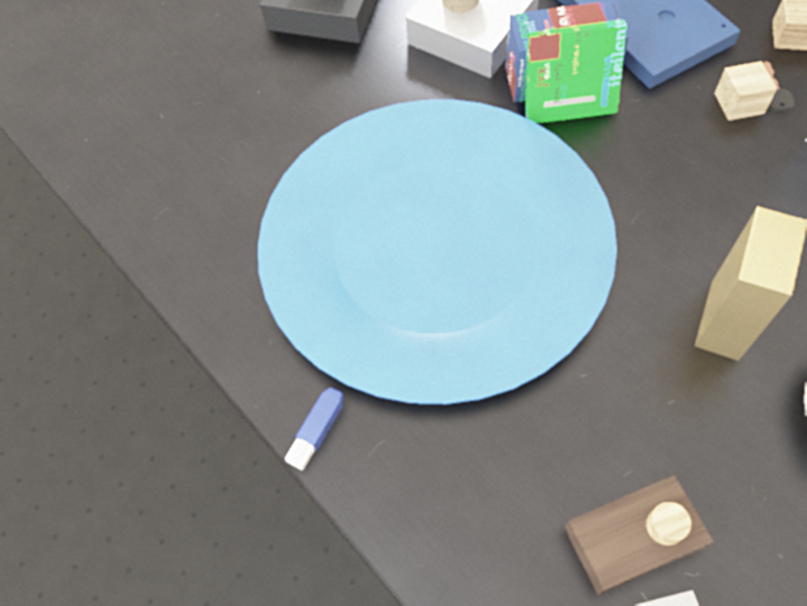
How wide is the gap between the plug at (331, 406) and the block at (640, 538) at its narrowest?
159mm
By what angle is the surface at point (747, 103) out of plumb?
0°
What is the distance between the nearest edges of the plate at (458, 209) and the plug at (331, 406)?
7mm
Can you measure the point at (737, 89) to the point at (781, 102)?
50mm
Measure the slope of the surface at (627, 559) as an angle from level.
0°
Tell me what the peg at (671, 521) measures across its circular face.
21mm
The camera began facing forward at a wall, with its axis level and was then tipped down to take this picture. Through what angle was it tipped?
62°
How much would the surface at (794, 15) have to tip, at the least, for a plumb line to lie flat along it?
89°
